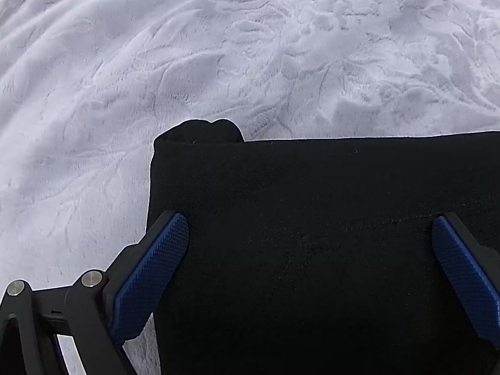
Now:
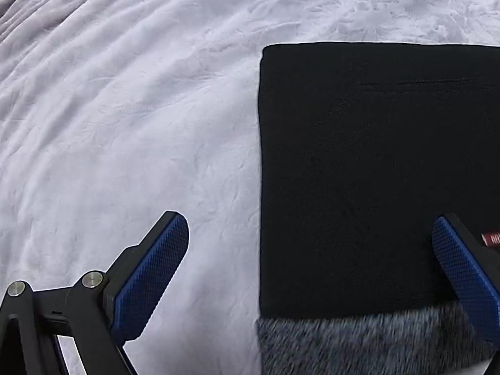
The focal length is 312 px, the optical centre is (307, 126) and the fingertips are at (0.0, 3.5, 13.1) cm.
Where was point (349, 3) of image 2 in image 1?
[303, 15]
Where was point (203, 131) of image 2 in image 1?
[90, 255]
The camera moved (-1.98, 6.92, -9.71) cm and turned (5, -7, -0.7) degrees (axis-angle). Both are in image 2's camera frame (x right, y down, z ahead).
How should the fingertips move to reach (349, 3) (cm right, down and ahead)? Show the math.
In image 1: (303, 15)
Lens distortion: too large to triangulate
Depth ≈ 29.4 cm
Right of the camera ≈ 4.2 cm
Down from the camera ≈ -12.4 cm
Offset = (right, down, depth) - fingertips = (4.2, -12.4, 29.4) - (0.0, 3.5, 13.1) = (4.2, -15.9, 16.3) cm
Would the fingertips close on that exact spot? no
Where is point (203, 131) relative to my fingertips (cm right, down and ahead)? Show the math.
In image 1: (90, 255)
Lens distortion: too large to triangulate
Depth ≈ 22.0 cm
Right of the camera ≈ -7.6 cm
Down from the camera ≈ 0.3 cm
Offset = (right, down, depth) - fingertips = (-7.6, 0.3, 22.0) - (0.0, 3.5, 13.1) = (-7.6, -3.2, 8.9) cm
Would the fingertips close on that exact spot? no
